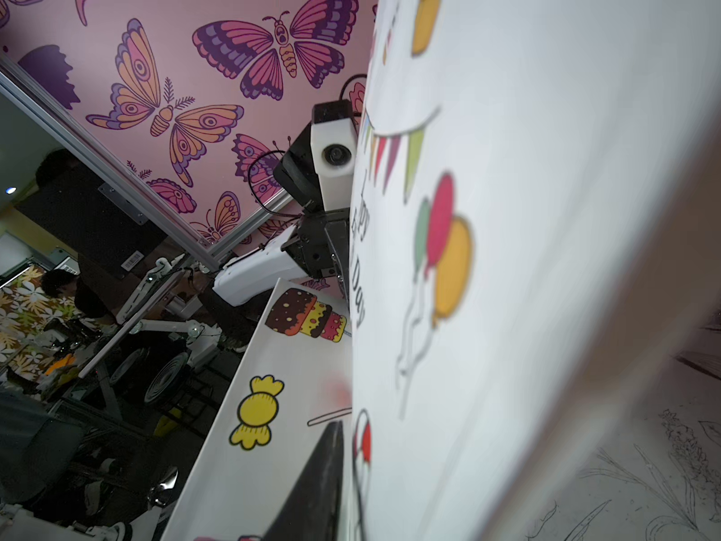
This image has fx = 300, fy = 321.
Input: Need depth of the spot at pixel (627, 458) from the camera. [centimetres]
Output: 37.0
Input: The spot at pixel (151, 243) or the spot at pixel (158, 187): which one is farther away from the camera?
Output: spot at pixel (151, 243)
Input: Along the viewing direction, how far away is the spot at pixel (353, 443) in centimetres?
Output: 10.2
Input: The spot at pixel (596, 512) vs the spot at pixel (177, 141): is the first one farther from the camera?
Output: no
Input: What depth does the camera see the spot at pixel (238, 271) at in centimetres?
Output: 44.7
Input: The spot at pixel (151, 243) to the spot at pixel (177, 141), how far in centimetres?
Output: 29.9
